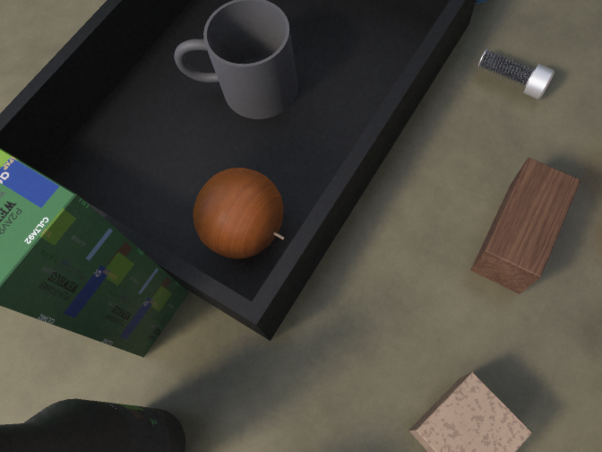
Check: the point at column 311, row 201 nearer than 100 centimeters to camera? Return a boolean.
true
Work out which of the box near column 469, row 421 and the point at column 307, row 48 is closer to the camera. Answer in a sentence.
Of the box near column 469, row 421 and the point at column 307, row 48, the lower depth value goes to the box near column 469, row 421.
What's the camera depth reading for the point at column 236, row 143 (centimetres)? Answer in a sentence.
The depth at the point at column 236, row 143 is 53.7 centimeters.
